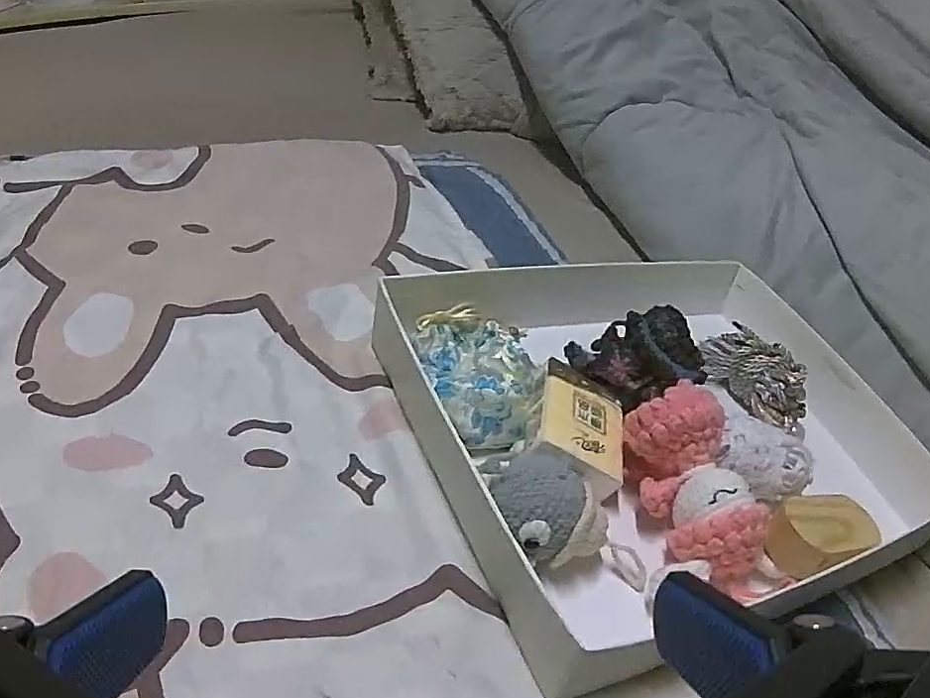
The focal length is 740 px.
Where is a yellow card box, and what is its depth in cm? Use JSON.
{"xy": [579, 422], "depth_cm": 39.6}
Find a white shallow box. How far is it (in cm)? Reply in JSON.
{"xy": [573, 645], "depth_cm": 27.8}
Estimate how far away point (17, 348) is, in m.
0.424
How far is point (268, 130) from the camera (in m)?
0.752
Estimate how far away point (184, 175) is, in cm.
60.7
